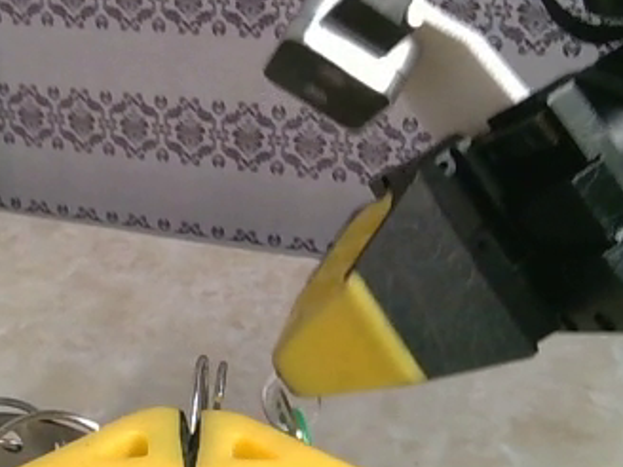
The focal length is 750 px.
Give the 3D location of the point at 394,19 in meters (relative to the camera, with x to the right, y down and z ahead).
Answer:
(0.024, -0.064, 0.225)

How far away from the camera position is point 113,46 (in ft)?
2.306

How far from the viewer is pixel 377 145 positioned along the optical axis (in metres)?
0.700

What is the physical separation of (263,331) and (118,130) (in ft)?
0.986

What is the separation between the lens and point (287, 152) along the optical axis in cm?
72.0

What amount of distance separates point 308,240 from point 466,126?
51.0 cm

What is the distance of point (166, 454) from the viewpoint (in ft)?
0.259

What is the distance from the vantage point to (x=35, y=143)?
0.769 meters

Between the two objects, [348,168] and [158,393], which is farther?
[348,168]

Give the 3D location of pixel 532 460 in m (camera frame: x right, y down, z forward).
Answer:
(0.125, 0.129, 0.465)

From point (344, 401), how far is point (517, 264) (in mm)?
288

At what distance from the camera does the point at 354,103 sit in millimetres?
246

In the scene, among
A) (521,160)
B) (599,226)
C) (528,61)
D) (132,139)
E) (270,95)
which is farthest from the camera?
(132,139)

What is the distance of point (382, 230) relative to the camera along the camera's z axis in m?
0.215

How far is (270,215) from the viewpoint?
0.752 metres

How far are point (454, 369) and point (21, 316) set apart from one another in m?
0.426

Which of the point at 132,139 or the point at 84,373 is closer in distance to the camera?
the point at 84,373

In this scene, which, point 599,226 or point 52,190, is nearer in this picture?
point 599,226

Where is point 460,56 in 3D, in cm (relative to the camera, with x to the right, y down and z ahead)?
(4.5, -5.4, 23.4)

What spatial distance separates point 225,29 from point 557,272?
515 mm

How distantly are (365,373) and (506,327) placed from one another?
41mm

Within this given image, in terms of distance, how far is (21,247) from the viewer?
2.122ft

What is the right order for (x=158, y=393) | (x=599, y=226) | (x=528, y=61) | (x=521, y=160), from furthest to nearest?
(x=528, y=61)
(x=158, y=393)
(x=521, y=160)
(x=599, y=226)
